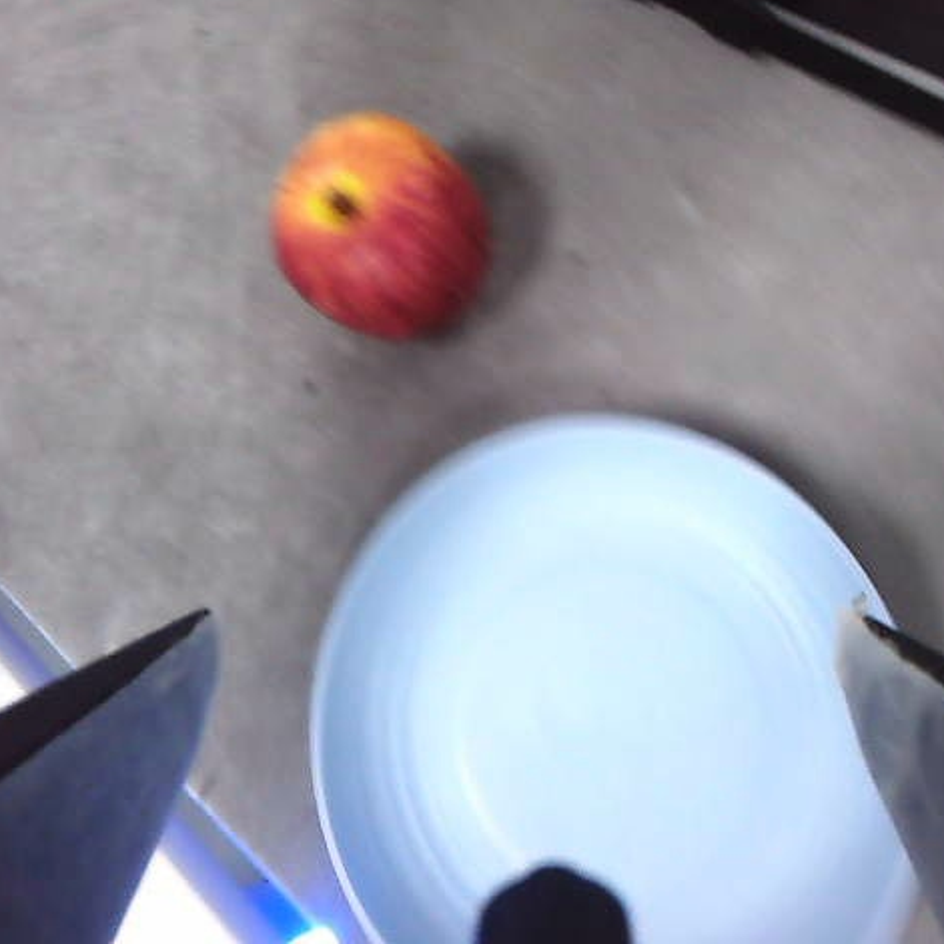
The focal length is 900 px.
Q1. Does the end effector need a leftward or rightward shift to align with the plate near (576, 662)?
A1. right

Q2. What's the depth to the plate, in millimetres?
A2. 318mm

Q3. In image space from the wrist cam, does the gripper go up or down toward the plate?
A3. down

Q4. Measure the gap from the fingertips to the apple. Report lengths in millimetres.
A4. 197mm

